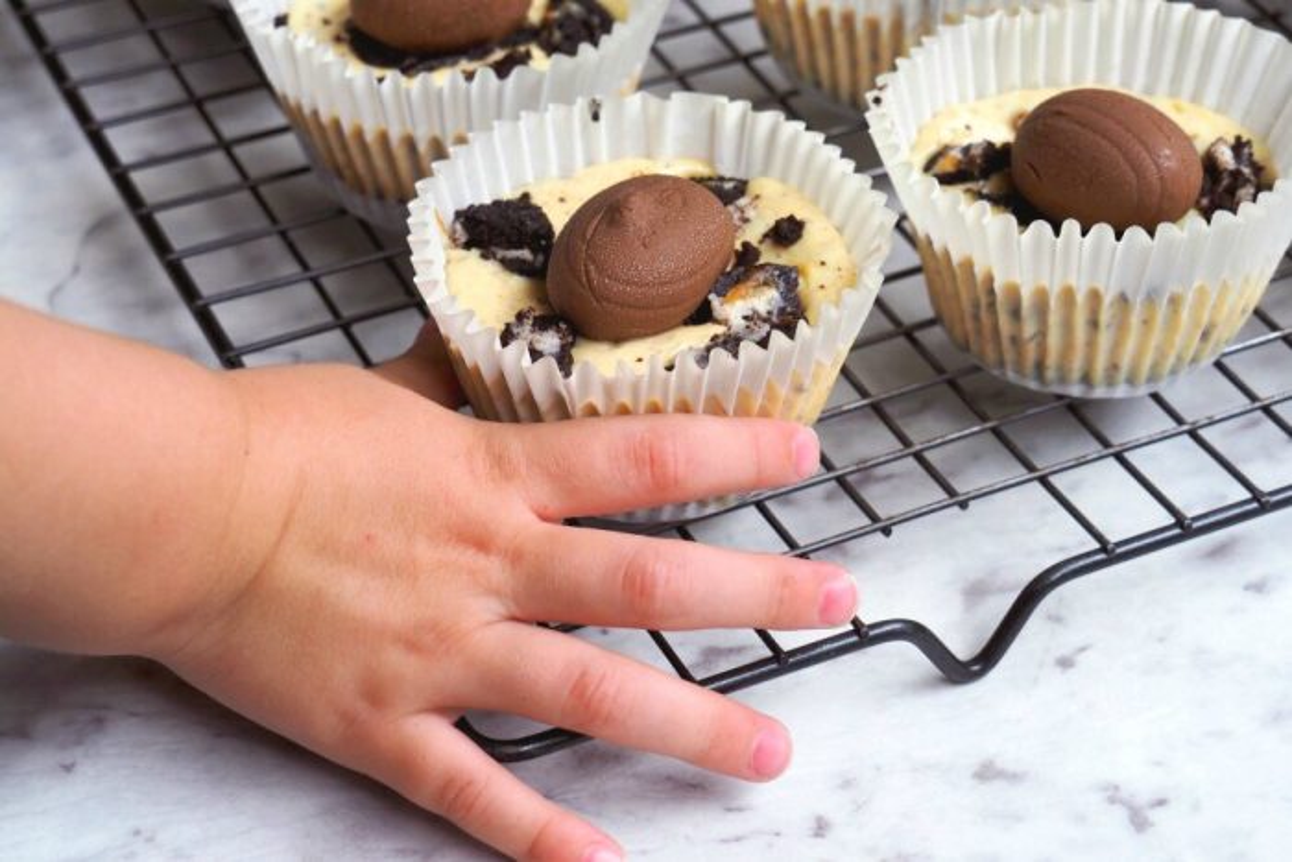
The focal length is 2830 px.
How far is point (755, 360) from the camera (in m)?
0.406
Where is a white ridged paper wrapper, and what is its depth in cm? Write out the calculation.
Position in the image: (654, 137)
Edges: (414, 255), (879, 263)
Span in pixels = √((879 − 414)² + (263 − 255)²) = 465 px
Real span ≈ 7.1 cm
Distance = focal length × real span ÷ span in pixels = 2830 × 7.1 ÷ 465 = 43.2 cm
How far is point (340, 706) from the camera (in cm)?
38.5
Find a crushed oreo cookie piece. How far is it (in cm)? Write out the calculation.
Position in the image: (506, 233)
Edges: (454, 216), (550, 248)
Span in pixels = √((550 − 454)² + (248 − 216)²) = 101 px
Real span ≈ 1.5 cm
Distance = focal length × real span ÷ span in pixels = 2830 × 1.5 ÷ 101 = 42.0 cm
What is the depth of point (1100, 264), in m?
0.422
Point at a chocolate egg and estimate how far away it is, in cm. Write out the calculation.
Position in the image: (1104, 161)
Edges: (1014, 143), (1200, 179)
Span in pixels = √((1200 − 1014)² + (179 − 143)²) = 189 px
Real span ≈ 2.9 cm
Distance = focal length × real span ÷ span in pixels = 2830 × 2.9 ÷ 189 = 43.4 cm
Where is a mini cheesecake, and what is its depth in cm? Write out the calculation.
Position in the image: (724, 303)
Edges: (447, 270), (853, 266)
Span in pixels = √((853 − 447)² + (270 − 266)²) = 406 px
Real span ≈ 6.1 cm
Distance = focal length × real span ÷ span in pixels = 2830 × 6.1 ÷ 406 = 42.5 cm
